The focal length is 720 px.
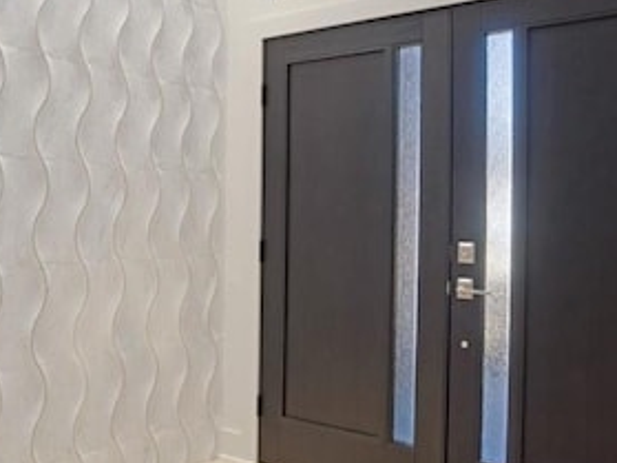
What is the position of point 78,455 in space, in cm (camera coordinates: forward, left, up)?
(298, 100, -97)

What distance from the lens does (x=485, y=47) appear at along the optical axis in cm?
312

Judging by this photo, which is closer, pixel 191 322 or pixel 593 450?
pixel 593 450

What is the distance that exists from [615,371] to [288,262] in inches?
59.7

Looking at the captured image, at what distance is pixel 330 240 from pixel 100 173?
1150 millimetres

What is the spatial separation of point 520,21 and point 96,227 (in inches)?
77.2

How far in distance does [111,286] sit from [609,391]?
2.06 m

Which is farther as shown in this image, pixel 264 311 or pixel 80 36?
pixel 264 311

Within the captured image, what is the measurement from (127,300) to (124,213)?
40cm

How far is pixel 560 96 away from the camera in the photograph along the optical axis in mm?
2956

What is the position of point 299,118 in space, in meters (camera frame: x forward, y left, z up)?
(3.61, 0.06, 0.56)

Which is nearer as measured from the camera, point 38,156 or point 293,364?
point 38,156

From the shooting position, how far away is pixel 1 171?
2.65 metres

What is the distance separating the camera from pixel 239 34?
12.3ft

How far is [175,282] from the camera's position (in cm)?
349

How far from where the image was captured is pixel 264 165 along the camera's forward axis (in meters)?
3.70

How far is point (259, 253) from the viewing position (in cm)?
370

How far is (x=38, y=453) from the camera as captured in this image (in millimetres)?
2807

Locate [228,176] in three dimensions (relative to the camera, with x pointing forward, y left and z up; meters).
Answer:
(3.77, 0.43, 0.29)

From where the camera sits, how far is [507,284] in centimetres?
308

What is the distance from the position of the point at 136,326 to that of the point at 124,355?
143mm
